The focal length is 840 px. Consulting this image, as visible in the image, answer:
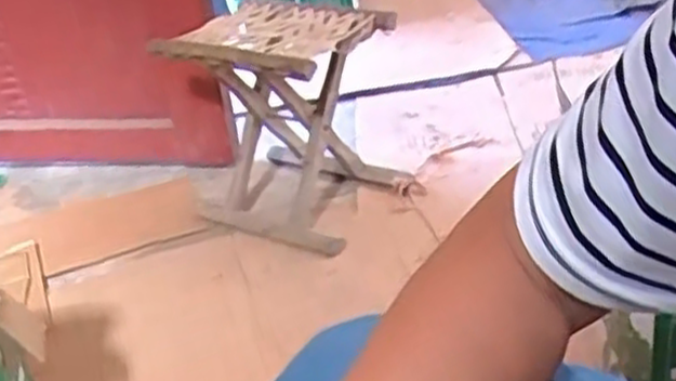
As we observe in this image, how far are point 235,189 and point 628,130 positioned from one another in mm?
1274

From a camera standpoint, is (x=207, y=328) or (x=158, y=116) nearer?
(x=207, y=328)

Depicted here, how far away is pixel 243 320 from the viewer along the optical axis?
124.8 centimetres

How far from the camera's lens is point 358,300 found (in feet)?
4.265

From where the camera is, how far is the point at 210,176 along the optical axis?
161.7 centimetres

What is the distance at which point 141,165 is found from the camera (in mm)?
1647

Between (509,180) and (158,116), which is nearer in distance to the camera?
(509,180)

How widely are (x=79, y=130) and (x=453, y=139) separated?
740 millimetres

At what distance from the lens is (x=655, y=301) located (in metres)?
0.366

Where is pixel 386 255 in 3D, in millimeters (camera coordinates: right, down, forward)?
(79, 106, 1367)

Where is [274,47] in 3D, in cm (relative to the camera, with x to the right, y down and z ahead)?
(-10.1, -22.8, 133.3)

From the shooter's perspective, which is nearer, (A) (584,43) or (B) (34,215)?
(B) (34,215)

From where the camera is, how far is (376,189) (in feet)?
4.769

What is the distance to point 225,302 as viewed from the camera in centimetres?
126.7

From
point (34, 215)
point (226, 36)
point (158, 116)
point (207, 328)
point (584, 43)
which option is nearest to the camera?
point (207, 328)

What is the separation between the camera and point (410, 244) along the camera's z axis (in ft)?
4.573

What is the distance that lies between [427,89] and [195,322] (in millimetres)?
861

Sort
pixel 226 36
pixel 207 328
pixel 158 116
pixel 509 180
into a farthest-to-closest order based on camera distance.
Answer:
pixel 158 116 → pixel 226 36 → pixel 207 328 → pixel 509 180

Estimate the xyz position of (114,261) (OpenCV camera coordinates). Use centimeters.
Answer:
(-36.9, 11.6, 140.7)

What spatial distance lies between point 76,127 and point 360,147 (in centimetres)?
58.1

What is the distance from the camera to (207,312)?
1.248 metres

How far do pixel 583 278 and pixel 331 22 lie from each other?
3.434 feet

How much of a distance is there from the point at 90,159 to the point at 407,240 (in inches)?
26.38
